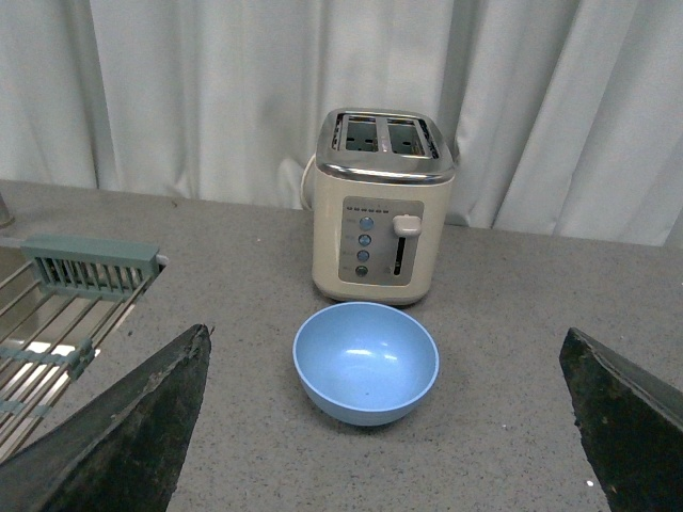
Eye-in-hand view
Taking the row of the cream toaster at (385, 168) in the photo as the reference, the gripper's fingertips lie below it.
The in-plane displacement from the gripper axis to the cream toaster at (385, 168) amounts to 1.4 inches right and 2.7 inches down.
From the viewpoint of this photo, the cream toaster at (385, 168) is 17.2 inches away.
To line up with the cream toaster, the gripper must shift right.
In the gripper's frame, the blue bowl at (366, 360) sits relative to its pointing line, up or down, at 9.8 inches down.
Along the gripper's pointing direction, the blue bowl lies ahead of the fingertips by 10.2 inches.
